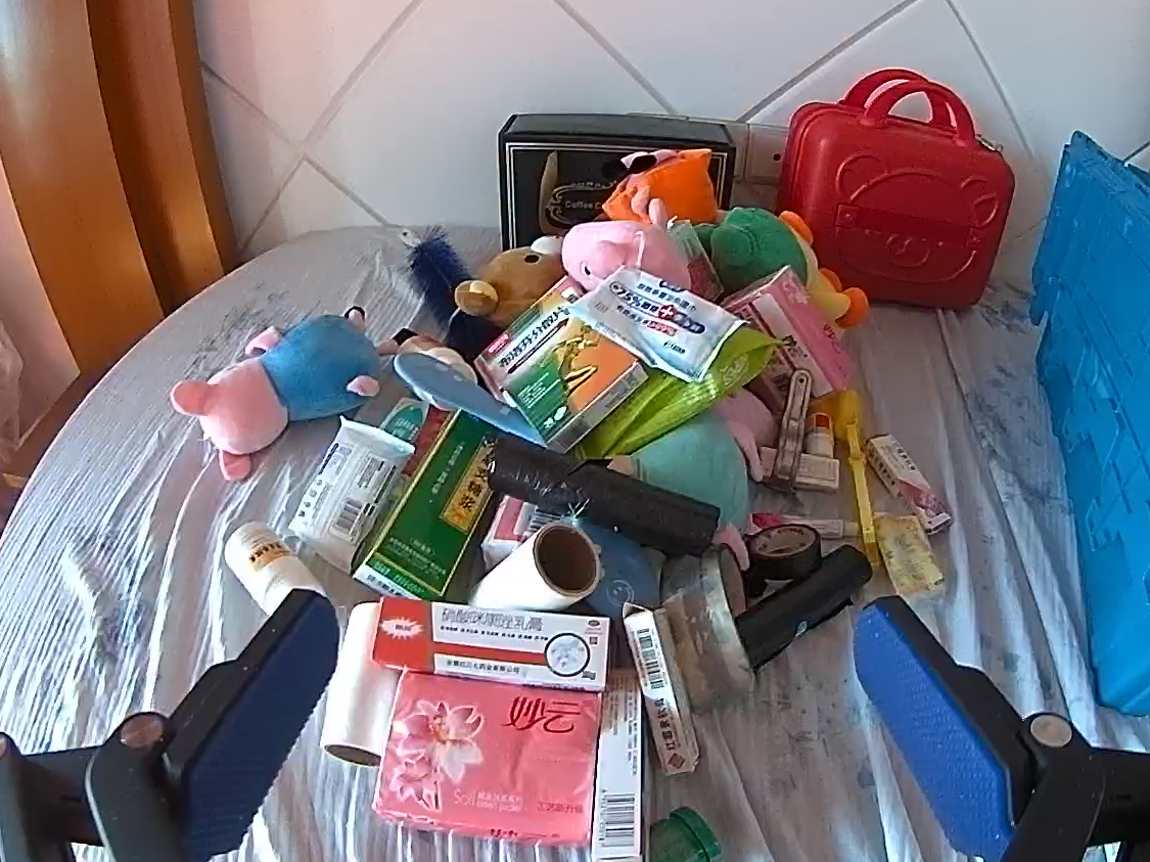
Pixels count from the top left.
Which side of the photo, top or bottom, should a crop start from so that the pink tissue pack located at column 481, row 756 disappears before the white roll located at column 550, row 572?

bottom

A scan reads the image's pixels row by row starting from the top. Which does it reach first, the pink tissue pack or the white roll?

the white roll

